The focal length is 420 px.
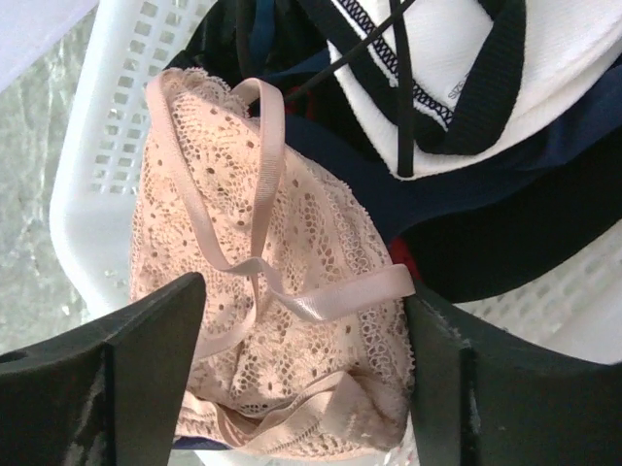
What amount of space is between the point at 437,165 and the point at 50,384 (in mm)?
123

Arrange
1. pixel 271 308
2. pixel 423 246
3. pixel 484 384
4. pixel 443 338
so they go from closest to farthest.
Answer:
pixel 484 384, pixel 443 338, pixel 271 308, pixel 423 246

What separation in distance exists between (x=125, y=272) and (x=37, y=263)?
32.1cm

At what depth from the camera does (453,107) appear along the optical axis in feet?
0.471

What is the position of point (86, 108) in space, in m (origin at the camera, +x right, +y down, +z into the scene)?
(-0.126, -0.070, 0.236)

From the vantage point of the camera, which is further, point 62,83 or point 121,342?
point 62,83

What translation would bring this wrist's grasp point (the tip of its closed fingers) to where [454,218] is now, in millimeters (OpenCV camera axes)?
(66, -24, 31)

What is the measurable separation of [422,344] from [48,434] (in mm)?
84

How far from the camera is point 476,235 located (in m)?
0.179

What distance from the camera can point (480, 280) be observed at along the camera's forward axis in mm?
181

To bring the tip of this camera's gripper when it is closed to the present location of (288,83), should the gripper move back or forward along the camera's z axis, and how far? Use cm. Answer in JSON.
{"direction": "forward", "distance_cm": 4.6}

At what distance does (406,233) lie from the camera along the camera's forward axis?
0.189 metres

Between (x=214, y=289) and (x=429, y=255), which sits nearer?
(x=214, y=289)

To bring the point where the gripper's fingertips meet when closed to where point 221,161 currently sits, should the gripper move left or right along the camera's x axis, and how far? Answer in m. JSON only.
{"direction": "left", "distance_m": 0.024}

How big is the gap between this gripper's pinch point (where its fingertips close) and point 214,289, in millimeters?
33

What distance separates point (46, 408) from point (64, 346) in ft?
0.073

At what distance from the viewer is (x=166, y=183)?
0.508 ft

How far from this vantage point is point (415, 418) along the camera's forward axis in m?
0.122

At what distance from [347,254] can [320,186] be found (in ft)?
0.071

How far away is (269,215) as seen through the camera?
0.133 meters

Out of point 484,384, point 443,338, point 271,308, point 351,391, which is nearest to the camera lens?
point 484,384

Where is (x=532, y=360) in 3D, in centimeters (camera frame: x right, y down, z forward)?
(3.6, 2.1, 6.9)

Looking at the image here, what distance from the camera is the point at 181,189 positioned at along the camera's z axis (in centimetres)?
14.1

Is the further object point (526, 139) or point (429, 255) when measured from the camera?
point (429, 255)

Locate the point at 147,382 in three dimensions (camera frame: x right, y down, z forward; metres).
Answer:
(-0.039, 0.036, 0.101)

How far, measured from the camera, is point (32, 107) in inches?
18.32

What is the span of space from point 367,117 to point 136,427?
0.119 m
